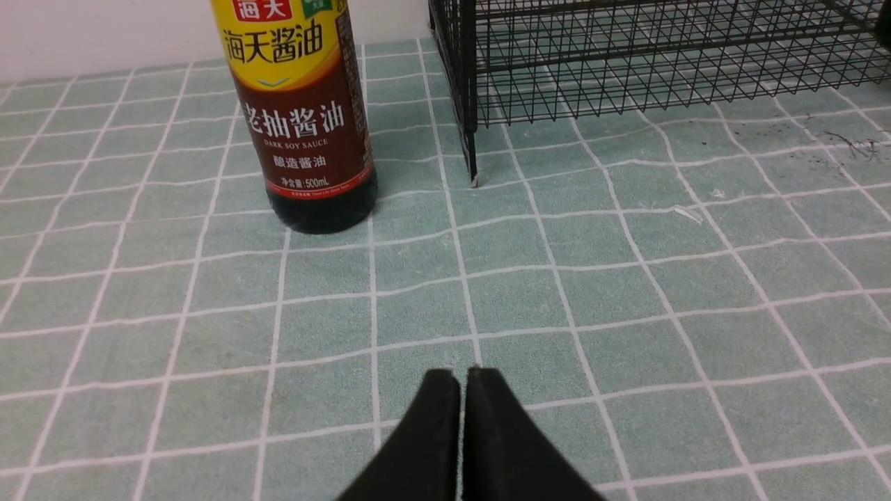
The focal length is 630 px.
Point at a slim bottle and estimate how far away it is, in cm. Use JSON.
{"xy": [286, 37], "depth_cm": 27.2}
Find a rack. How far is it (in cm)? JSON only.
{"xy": [548, 60], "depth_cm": 49.3}
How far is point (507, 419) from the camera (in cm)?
9.4
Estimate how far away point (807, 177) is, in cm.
37.5
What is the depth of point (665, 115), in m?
0.432
